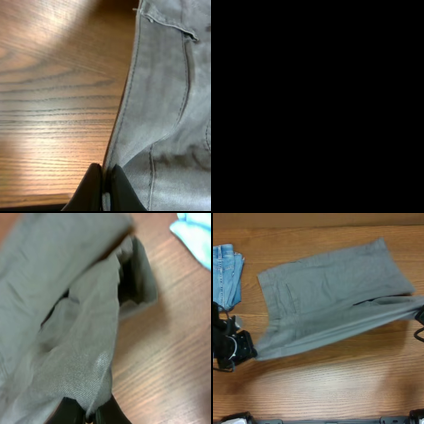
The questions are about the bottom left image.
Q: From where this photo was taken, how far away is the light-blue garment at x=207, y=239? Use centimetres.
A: 32.5
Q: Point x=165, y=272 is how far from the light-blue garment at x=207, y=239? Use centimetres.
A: 8.1
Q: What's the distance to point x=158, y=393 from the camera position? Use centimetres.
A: 37.0
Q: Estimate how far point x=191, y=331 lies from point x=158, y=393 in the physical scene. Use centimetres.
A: 13.1
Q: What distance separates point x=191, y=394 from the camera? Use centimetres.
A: 35.4
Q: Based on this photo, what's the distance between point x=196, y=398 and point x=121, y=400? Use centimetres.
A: 13.7
